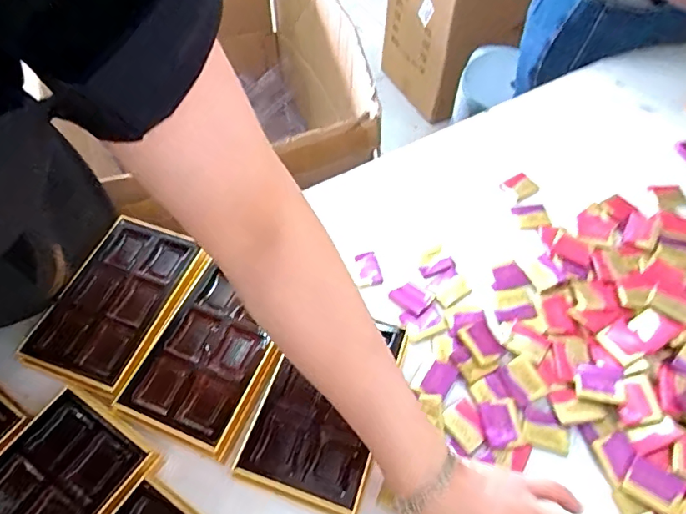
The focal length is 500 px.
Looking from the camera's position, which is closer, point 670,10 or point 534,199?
point 534,199

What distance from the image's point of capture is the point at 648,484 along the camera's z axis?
40.9 cm

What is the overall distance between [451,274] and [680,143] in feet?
1.244

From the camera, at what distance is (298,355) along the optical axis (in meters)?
0.352

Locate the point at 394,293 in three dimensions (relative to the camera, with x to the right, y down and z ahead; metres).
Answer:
(0.052, 0.037, 0.514)

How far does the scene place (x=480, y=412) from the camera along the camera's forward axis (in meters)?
0.444

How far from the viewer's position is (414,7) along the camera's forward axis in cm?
167.9

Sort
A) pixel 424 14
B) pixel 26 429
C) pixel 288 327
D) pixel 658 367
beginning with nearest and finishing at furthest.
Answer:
1. pixel 288 327
2. pixel 26 429
3. pixel 658 367
4. pixel 424 14

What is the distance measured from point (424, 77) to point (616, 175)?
4.244 feet

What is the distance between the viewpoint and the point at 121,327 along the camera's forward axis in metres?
0.466

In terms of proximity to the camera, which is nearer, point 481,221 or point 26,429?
point 26,429

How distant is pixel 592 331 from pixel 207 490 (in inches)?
14.84

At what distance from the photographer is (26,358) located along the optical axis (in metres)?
0.447

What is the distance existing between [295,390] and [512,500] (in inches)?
7.28

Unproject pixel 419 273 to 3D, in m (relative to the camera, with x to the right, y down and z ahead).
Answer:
(0.080, 0.017, 0.528)

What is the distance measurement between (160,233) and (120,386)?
0.163m

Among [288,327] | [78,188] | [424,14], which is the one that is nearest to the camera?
[288,327]

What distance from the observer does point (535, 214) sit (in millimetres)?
575

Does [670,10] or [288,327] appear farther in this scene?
[670,10]

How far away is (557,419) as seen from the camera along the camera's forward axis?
444mm

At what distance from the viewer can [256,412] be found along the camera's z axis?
0.417 meters

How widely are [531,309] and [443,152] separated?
0.774 feet

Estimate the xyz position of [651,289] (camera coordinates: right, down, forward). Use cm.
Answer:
(30.7, 3.2, 50.1)
